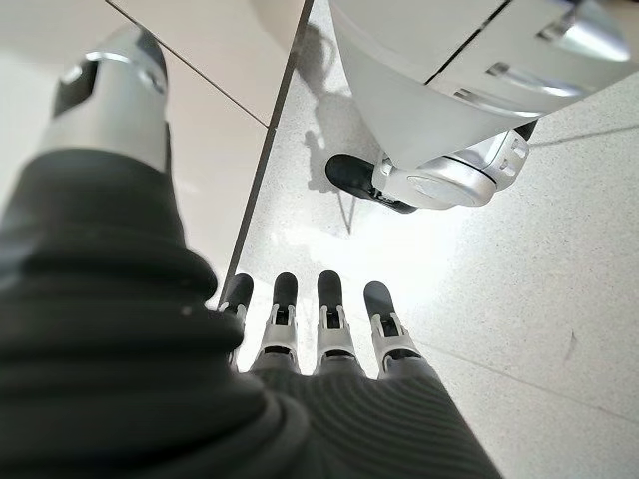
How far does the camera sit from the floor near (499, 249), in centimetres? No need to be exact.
About 59 centimetres from the camera.
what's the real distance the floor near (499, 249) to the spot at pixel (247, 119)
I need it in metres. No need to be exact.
Just about 0.51 metres.
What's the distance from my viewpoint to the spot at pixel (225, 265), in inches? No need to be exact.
22 inches, roughly.
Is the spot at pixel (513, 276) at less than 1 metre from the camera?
yep
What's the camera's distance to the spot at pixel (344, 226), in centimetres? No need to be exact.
Estimated at 62 centimetres.
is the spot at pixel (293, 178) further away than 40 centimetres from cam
yep
